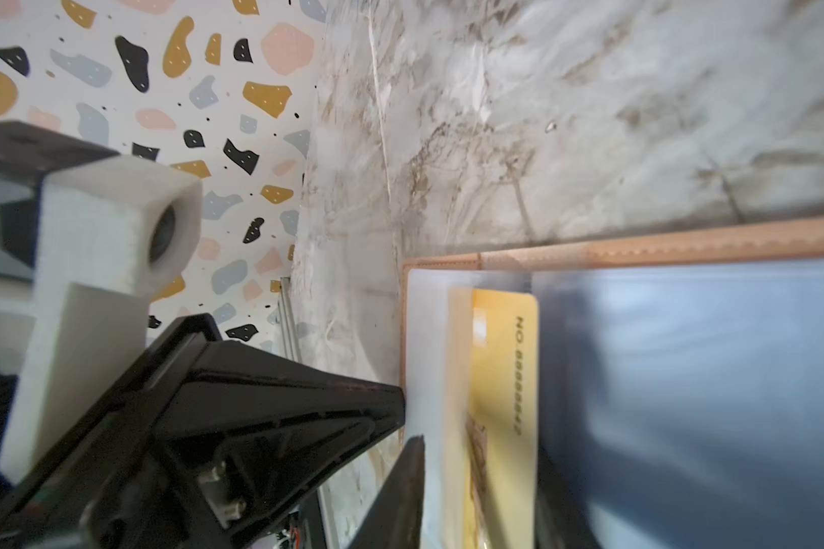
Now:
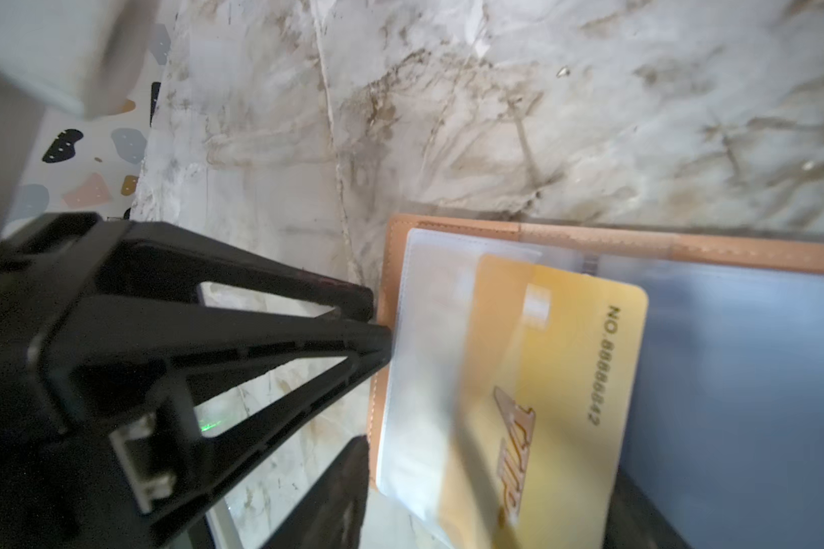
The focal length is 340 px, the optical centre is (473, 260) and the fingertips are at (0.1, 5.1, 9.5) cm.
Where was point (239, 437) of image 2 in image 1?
[289, 479]
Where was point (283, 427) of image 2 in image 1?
[319, 472]
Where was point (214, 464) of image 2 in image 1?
[273, 497]
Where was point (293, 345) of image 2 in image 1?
[316, 415]
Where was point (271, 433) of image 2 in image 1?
[309, 477]
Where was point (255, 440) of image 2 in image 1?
[299, 481]
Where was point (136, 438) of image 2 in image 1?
[212, 481]
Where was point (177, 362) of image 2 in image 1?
[232, 433]
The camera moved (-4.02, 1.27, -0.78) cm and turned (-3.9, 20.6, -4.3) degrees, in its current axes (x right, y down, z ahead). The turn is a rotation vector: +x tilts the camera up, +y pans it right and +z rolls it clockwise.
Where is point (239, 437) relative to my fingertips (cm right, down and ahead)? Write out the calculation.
Match in image 1: (289, 479)
Lens distortion: small
With the camera's turn undone = (289, 479) rotated by (3.9, -20.6, 4.3) degrees = (75, 491)
Shift in x = 75 - 239 = -164 px
Pixels from centre = 75 - 473 = -398 px
Depth = (focal length · move right - pixels from centre · move ahead) / shift = (340 · (-4.02) - (-398) · (-0.78)) / (-164) = (-1366.8 - 310.44) / (-164) = -1677.24 / (-164) = 10.2 cm
Right of the camera ≈ -7.0 cm
Down from the camera ≈ 5.0 cm
From the fingertips = (right, down, depth) - fingertips = (-7.0, 5.0, 10.2) - (0.1, 5.1, 9.5) = (-7.1, -0.1, 0.7) cm
Would closing now pinch that exact spot? no
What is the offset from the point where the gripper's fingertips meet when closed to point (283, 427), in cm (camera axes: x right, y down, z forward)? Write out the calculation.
Match in image 1: (319, 472)
Lens distortion: small
With the camera's turn undone = (319, 472) rotated by (3.9, -20.6, 4.3) degrees = (125, 476)
Shift in x = 125 - 283 = -158 px
Pixels from centre = 125 - 473 = -348 px
Depth = (focal length · move right - pixels from centre · move ahead) / shift = (340 · (-4.02) - (-348) · (-0.78)) / (-158) = (-1366.8 - 271.44) / (-158) = -1638.24 / (-158) = 10.4 cm
Right of the camera ≈ -5.8 cm
Down from the camera ≈ 4.8 cm
From the fingertips = (right, down, depth) - fingertips = (-5.8, 4.8, 10.4) - (0.1, 5.1, 9.5) = (-5.9, -0.3, 0.9) cm
Would closing now pinch that exact spot? no
